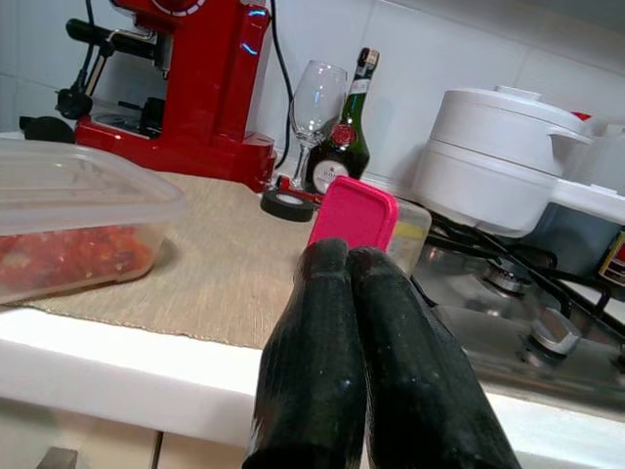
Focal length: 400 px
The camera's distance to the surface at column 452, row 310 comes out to 31.7cm.
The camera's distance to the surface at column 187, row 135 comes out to 51.2cm.
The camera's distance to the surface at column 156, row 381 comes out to 19.3cm.
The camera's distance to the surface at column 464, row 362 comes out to 6.4cm.
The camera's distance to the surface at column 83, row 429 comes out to 21.7cm.
